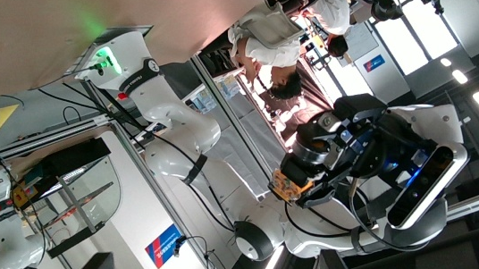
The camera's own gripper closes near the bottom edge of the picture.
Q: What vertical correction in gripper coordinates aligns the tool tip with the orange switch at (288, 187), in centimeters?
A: down 5.9 centimeters
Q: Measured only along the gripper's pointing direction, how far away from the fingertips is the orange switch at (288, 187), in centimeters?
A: 34.6 centimeters
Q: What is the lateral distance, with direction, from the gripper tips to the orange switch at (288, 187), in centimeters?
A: right 7.9 centimeters
